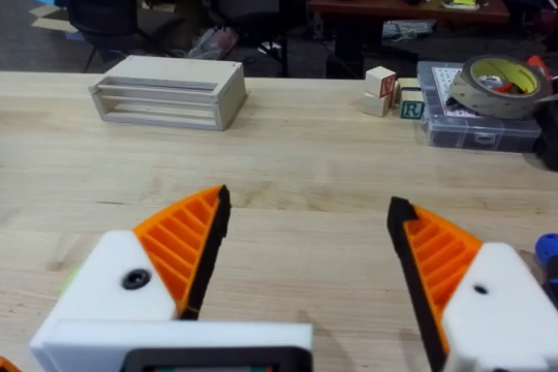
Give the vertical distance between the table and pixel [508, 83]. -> 5.3 centimeters.
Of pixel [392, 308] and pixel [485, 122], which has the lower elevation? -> Pixel [392, 308].
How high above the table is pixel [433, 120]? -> 3.1 centimeters.
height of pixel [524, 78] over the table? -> 6.2 centimeters.
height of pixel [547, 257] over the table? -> 2.2 centimeters.
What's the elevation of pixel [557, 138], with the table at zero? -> 4.2 centimeters.
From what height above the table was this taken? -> 28.4 centimeters.
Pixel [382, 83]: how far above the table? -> 5.0 centimeters.
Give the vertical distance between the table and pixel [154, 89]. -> 4.2 centimeters.
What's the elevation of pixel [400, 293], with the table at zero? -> 0.0 centimeters.
